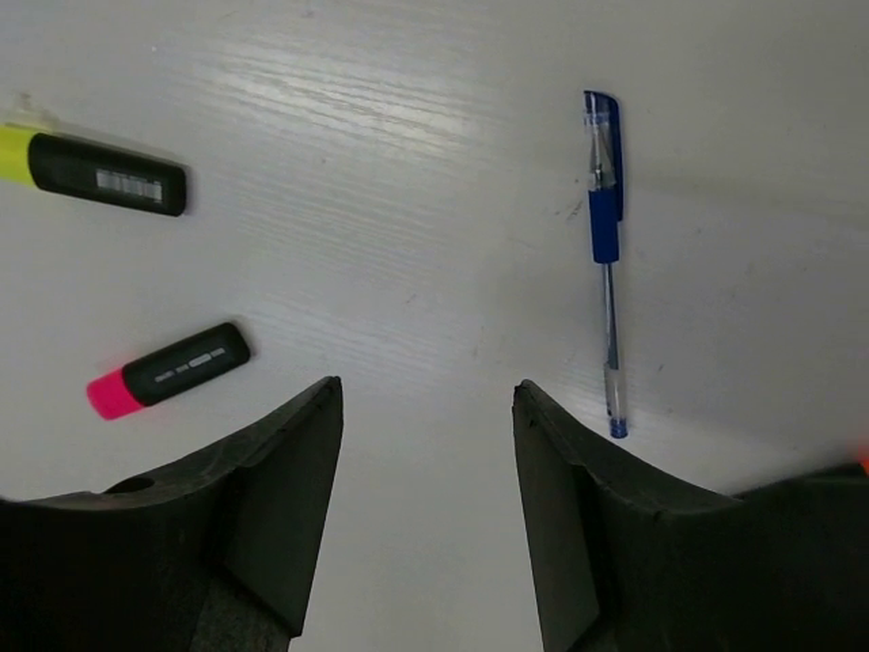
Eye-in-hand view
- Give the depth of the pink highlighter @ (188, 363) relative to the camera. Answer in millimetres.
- ~276 mm
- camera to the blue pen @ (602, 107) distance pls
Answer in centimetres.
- ~19.9 cm
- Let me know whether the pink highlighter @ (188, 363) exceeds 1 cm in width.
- Yes
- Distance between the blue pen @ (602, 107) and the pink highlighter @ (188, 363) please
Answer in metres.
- ~0.232 m
